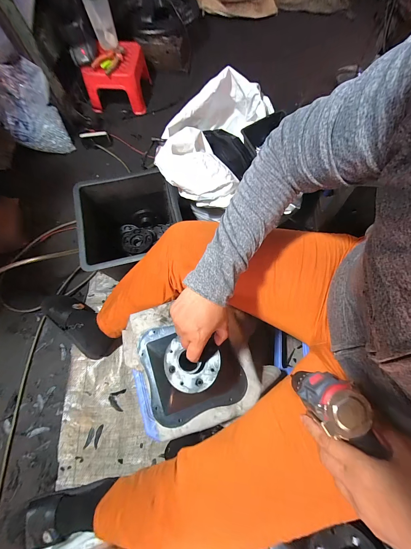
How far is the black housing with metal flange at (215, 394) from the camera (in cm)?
43.2
